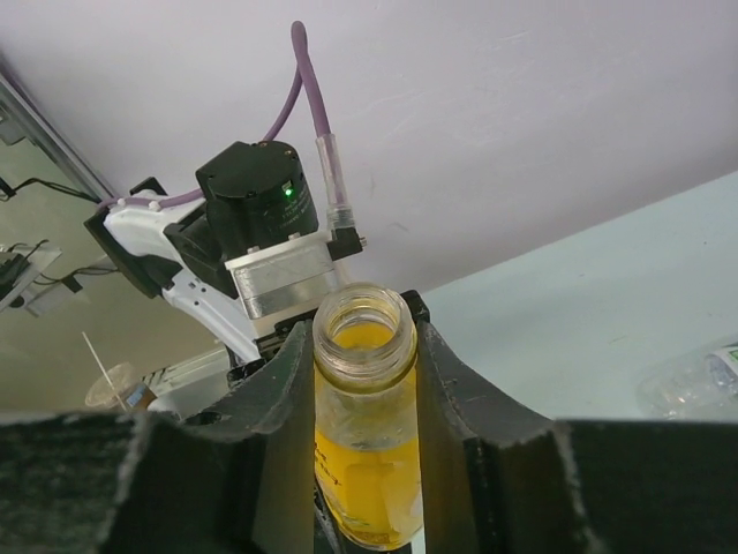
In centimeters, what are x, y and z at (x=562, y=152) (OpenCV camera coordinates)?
(31.4, -21.2, 75.0)

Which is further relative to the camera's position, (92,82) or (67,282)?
(67,282)

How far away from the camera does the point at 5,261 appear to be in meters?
0.669

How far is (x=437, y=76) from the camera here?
0.675 meters

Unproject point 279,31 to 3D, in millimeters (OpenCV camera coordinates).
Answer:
(-133, -350, 631)

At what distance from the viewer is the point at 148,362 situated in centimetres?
98.2

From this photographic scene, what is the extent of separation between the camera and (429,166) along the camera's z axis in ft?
2.484

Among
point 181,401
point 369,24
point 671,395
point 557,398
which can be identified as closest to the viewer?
point 671,395

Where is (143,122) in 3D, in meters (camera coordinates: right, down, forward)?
(-0.360, -0.245, 0.697)

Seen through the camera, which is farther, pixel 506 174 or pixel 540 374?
pixel 506 174

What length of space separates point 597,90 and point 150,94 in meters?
0.685

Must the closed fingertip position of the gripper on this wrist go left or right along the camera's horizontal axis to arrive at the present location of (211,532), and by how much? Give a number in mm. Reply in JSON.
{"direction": "left", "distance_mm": 19}

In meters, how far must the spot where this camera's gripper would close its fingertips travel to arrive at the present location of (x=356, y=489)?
0.065

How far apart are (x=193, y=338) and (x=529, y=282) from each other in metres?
0.696

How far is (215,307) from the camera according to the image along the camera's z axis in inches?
21.34

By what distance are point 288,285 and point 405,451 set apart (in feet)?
0.278

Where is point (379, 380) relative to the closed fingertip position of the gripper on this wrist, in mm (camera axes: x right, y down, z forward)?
(3, 13, -16)

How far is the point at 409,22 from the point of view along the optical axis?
0.631 meters

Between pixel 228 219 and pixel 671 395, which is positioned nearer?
pixel 228 219

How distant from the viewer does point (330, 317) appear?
0.468 feet

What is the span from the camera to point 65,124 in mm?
693

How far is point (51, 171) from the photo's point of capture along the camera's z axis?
0.714 meters

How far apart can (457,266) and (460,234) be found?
6.8 centimetres

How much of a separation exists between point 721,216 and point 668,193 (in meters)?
0.149

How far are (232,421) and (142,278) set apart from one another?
53.5cm

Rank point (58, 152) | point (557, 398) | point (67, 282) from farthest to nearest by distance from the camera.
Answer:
1. point (67, 282)
2. point (58, 152)
3. point (557, 398)

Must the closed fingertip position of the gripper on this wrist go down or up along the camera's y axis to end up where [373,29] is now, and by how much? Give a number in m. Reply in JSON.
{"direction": "up", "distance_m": 0.372}
